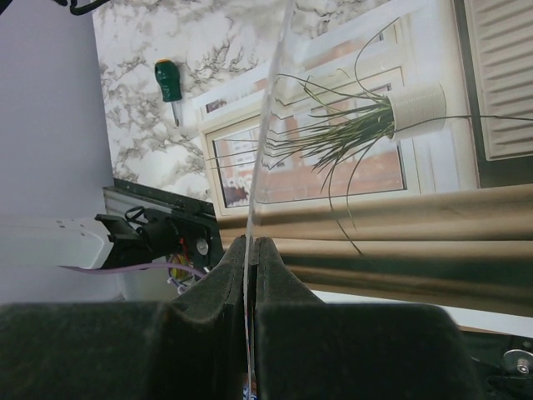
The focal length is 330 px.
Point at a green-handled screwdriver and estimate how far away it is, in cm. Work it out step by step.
Pixel: (167, 74)
Edge pixels: (163, 59), (179, 124)
Apparent size = √((179 − 163)² + (124 − 59)²) = 67 px
Physical size ≈ 9.9 cm
Distance = focal length × physical size ÷ apparent size = 330 × 9.9 ÷ 67 = 48.8 cm
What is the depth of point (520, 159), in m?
0.248
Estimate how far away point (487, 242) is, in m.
0.272
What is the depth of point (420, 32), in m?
0.276
